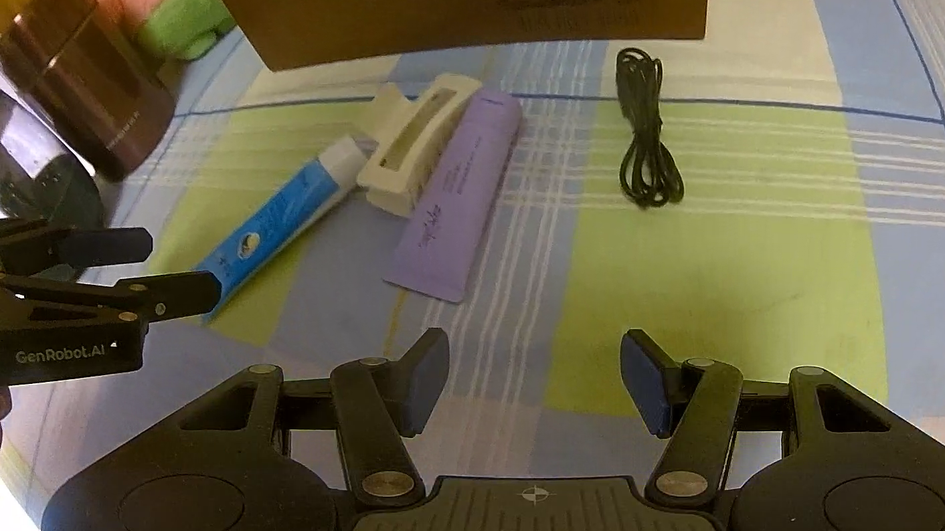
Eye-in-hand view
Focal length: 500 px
Setting something down next to the purple tube but not between the purple tube and the plush toy, which side of the purple tube should it go, right or left?
Answer:
right
If you stood where the camera is, facing the same way, which way, right or left, would you turn your head to look straight at the plush toy?
Answer:
left
